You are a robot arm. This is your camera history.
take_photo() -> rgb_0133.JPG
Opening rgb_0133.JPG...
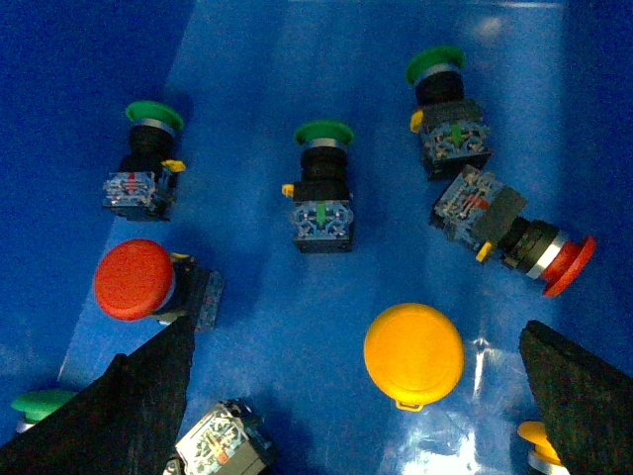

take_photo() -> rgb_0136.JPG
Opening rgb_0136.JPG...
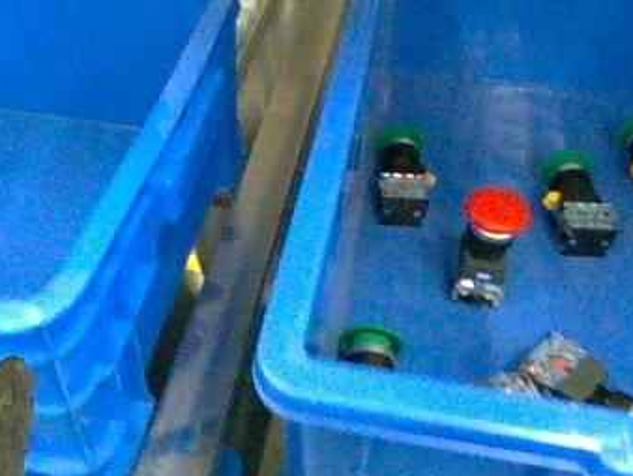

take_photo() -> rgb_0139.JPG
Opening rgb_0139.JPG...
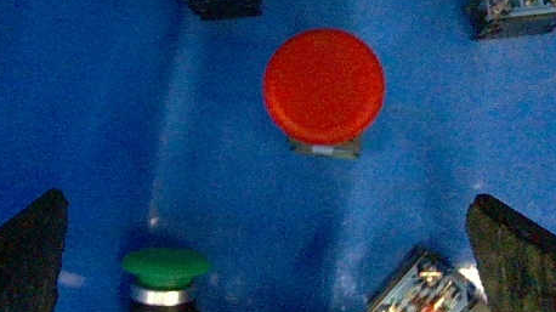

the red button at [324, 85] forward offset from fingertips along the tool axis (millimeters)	57
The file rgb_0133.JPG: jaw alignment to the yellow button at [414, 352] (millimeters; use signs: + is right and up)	[27, -36]
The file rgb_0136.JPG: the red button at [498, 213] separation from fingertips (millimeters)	409
